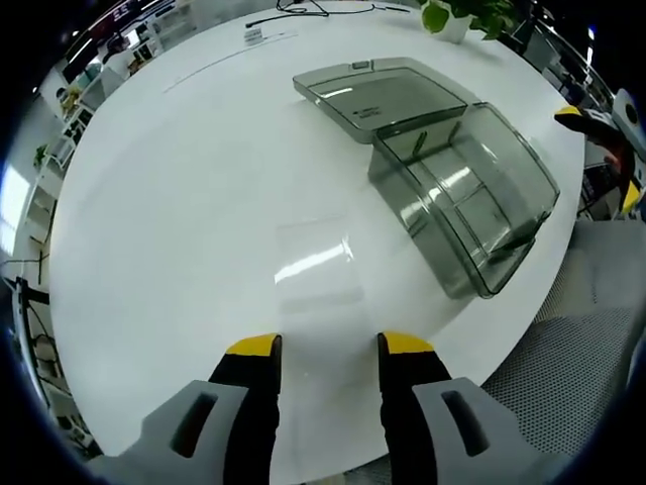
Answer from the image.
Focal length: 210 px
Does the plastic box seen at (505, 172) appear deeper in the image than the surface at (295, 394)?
Yes.
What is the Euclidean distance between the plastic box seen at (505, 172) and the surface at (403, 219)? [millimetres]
152 mm.
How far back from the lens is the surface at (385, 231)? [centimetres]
14.4 cm.
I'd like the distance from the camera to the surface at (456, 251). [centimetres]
9.5 cm.
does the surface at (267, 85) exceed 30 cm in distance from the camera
No.
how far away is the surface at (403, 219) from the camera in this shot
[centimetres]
13.9 cm.
